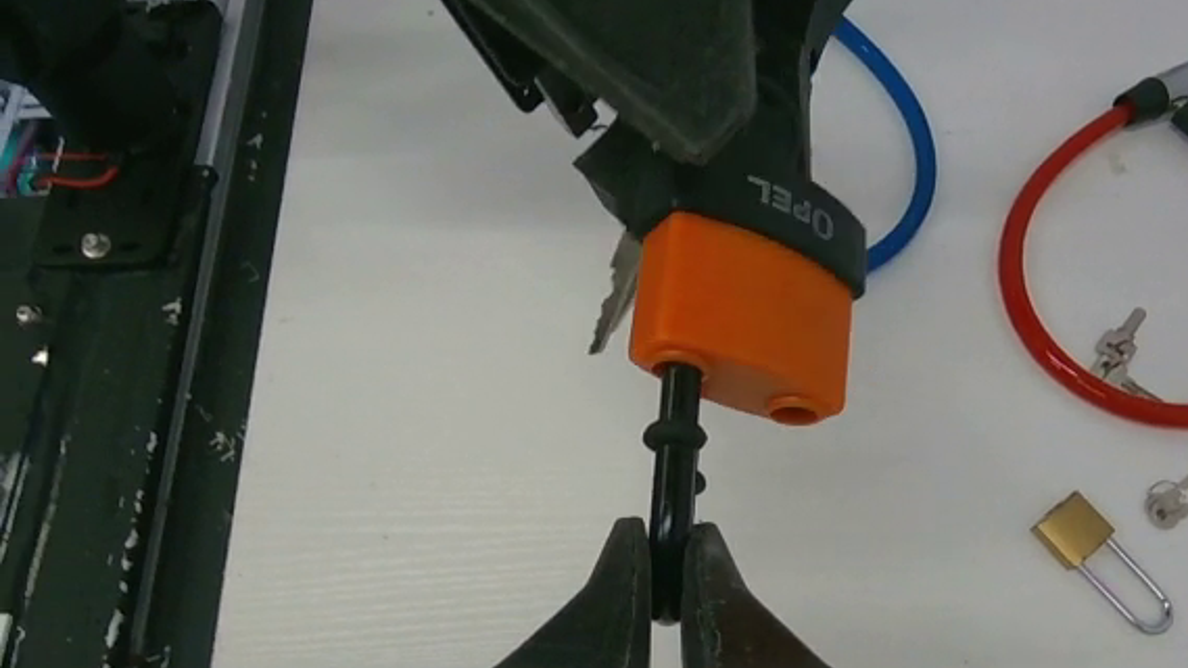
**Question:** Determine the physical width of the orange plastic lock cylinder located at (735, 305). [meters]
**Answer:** 0.040 m

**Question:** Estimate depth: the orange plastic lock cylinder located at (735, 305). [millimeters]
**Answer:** 139 mm

